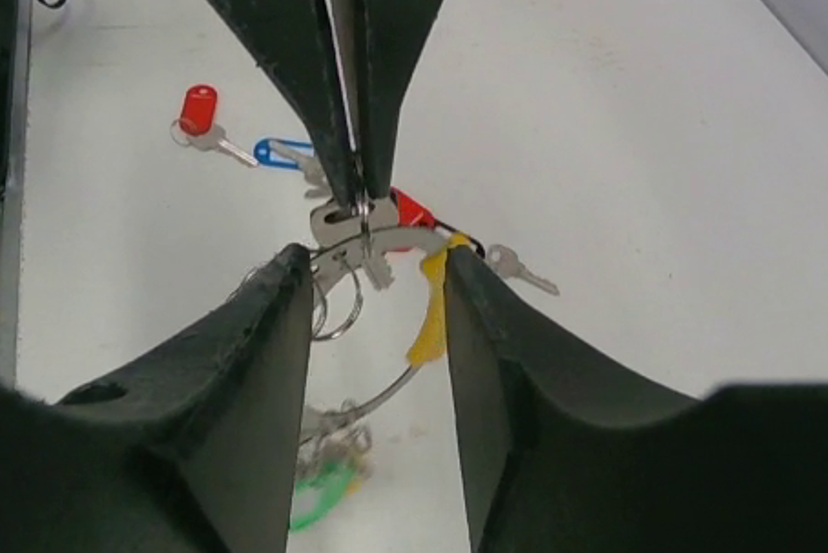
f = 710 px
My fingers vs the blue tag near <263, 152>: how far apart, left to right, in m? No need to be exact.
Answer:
Roughly 0.08 metres to the left.
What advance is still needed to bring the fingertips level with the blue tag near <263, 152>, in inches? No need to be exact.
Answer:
Looks like 10 inches.
